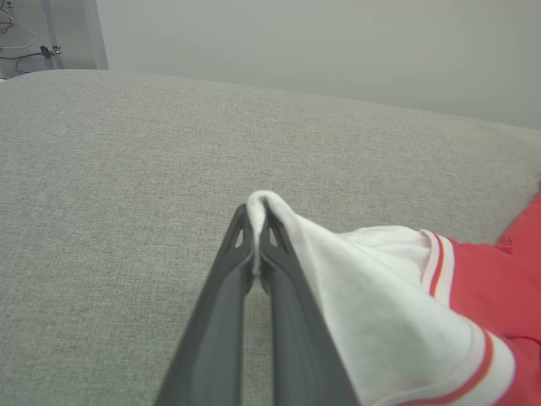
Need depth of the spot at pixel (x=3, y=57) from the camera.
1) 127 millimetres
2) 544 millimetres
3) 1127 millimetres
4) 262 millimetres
3
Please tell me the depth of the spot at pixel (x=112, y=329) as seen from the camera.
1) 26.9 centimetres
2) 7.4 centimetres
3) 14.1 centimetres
3
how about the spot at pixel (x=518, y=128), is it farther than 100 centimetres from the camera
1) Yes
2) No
2
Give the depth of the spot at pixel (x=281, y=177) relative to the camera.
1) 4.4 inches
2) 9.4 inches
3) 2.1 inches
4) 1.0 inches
2
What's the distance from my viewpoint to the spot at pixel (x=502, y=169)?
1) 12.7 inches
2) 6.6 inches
1
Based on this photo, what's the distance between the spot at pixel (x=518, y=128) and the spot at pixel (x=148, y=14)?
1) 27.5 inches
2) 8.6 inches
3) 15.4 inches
1
